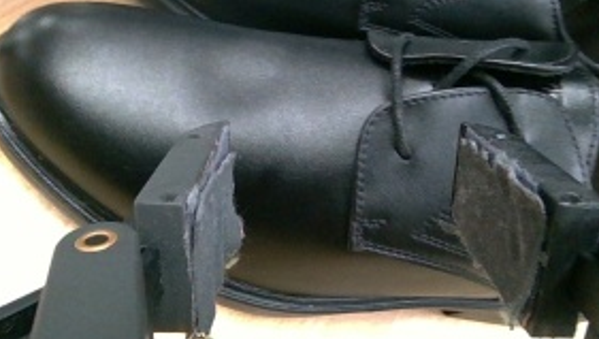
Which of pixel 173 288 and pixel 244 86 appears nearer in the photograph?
pixel 173 288

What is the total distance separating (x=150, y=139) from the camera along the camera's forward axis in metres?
0.141

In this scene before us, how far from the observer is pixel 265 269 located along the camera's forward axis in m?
0.159

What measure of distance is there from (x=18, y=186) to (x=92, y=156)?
4.9 centimetres

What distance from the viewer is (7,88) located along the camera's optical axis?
0.150 metres

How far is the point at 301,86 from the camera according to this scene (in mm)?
143

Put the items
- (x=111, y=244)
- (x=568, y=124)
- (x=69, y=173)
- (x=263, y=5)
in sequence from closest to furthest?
(x=111, y=244)
(x=568, y=124)
(x=69, y=173)
(x=263, y=5)

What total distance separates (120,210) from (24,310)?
88 mm

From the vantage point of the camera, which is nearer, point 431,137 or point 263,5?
point 431,137

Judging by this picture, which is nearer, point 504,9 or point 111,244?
point 111,244

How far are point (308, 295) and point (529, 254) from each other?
0.345 ft

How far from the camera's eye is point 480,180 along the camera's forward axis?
0.094m

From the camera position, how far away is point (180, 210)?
72 millimetres

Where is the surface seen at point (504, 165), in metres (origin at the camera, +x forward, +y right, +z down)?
(0.085, 0.038, -0.001)

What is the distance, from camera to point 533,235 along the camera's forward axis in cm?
7.6

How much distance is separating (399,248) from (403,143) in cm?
3.3

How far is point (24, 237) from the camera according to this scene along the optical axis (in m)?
0.165

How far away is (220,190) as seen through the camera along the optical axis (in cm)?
9.1

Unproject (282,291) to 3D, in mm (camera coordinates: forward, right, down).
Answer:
(168, -6, 44)

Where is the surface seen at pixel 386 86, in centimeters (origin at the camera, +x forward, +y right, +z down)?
(14.2, 2.7, -2.6)

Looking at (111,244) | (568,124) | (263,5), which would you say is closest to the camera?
(111,244)

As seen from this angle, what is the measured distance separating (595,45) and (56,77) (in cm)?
21.3

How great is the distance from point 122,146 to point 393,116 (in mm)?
83
